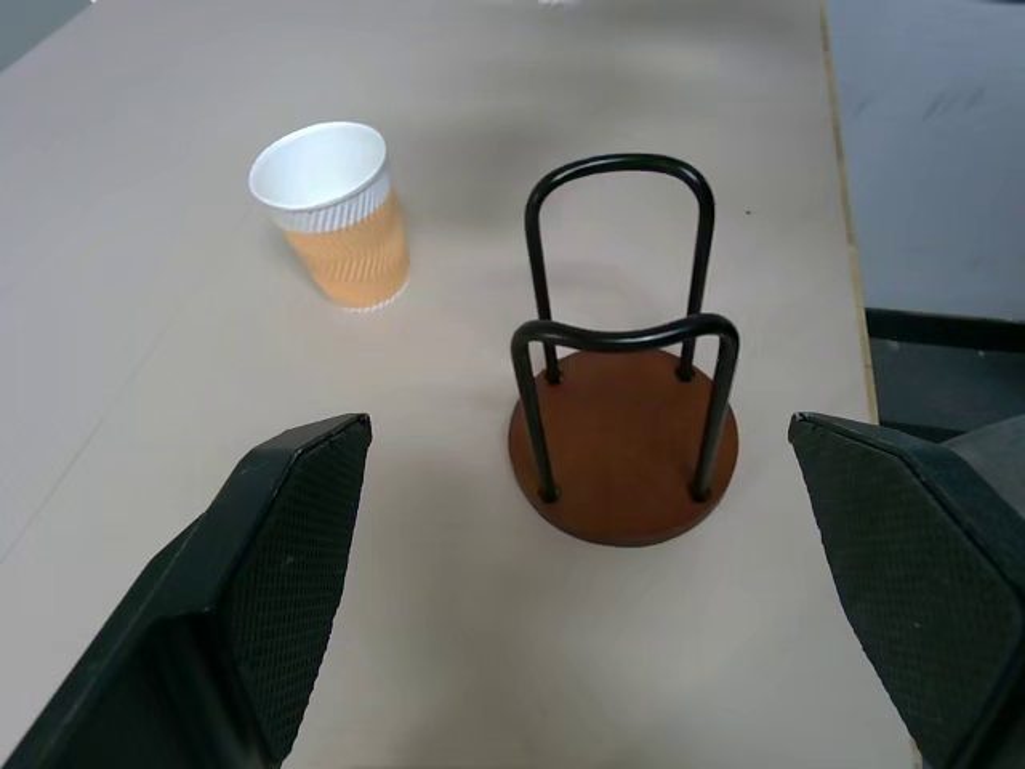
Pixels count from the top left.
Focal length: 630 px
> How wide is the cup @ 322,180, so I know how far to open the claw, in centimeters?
About 5.9 centimeters across.
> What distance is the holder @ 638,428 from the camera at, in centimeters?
The holder @ 638,428 sits about 28.6 centimeters away.
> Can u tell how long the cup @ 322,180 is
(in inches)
Around 3.9 inches long.
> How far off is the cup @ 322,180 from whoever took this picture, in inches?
13.5 inches from the camera.
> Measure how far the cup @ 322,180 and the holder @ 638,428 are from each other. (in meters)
The distance is about 0.215 meters.
